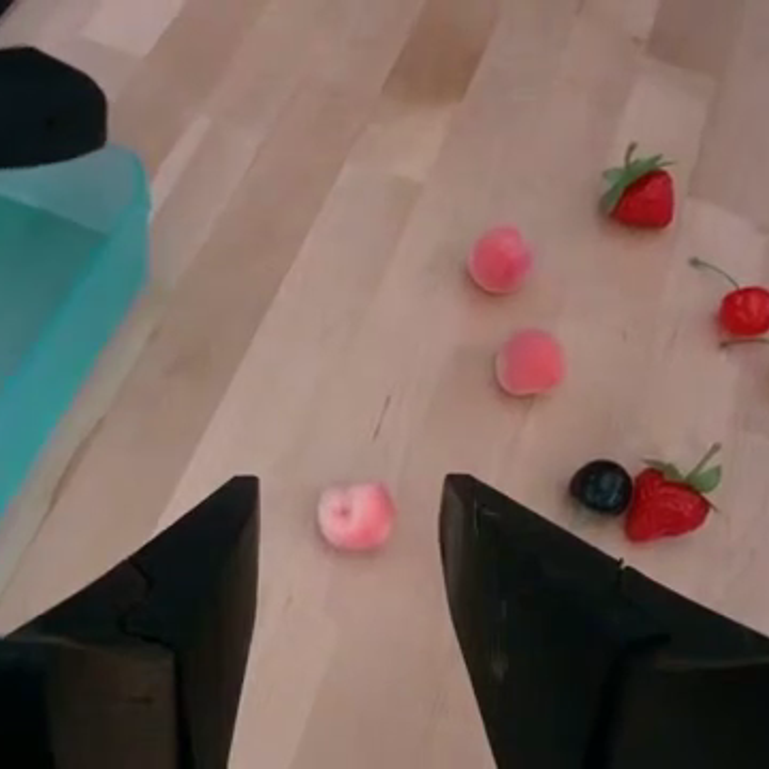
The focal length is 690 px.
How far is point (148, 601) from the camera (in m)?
0.065
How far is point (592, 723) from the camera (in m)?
0.062
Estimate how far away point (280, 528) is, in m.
0.315
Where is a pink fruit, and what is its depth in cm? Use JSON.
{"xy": [357, 513], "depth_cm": 29.4}
